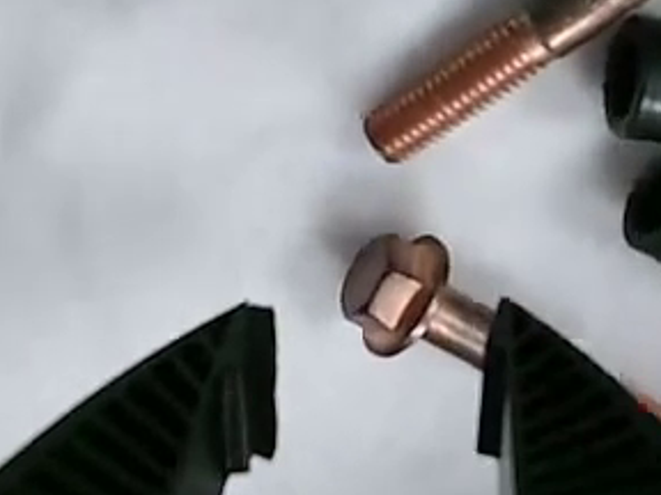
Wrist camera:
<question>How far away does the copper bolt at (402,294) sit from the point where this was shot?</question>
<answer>It's about 6.5 in away.</answer>
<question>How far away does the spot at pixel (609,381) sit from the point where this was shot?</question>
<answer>It's about 4.6 in away.</answer>
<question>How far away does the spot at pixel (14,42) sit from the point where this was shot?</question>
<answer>It's about 6.2 in away.</answer>
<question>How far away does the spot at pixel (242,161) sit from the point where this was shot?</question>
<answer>It's about 6.6 in away.</answer>
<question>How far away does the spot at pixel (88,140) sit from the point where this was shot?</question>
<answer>It's about 6.5 in away.</answer>
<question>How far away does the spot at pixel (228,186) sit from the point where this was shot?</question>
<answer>It's about 6.7 in away.</answer>
